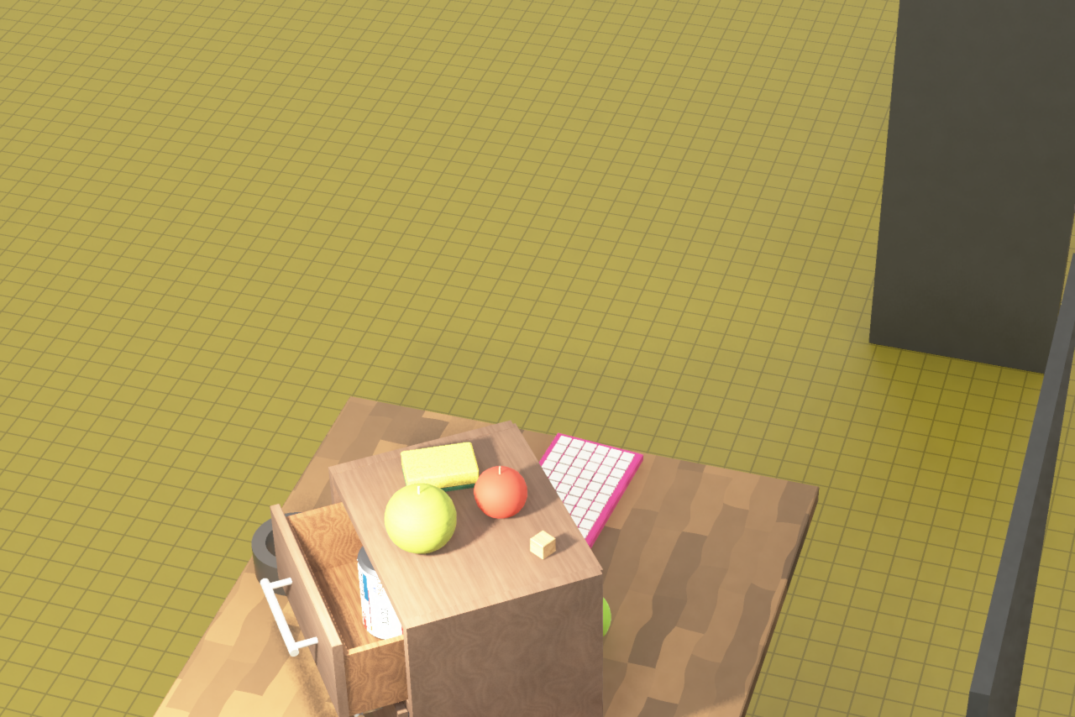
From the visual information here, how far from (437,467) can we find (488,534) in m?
0.112

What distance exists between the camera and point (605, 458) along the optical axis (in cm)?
317.3

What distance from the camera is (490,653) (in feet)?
8.540

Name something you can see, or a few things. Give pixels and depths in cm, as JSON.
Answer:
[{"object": "cube", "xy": [542, 545], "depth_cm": 260.5}]

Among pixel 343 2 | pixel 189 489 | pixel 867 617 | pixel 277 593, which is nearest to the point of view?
pixel 277 593

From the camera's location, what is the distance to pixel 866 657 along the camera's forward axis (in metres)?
3.763

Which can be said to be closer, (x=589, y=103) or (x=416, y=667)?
(x=416, y=667)

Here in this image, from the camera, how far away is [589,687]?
2699 mm

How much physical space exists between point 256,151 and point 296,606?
2455mm

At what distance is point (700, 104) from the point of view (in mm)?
5151

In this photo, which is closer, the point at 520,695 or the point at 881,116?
the point at 520,695

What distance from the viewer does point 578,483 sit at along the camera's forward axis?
3.133 meters

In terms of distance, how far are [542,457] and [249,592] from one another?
18.19 inches

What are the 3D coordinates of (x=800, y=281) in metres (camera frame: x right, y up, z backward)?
(0.535, 0.156, -4.604)

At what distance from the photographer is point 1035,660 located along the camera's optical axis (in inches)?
147.71

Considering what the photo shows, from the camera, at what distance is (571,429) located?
4246mm

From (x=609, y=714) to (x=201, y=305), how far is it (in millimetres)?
1999

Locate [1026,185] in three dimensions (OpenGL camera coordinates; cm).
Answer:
(88.7, 31.3, -411.3)
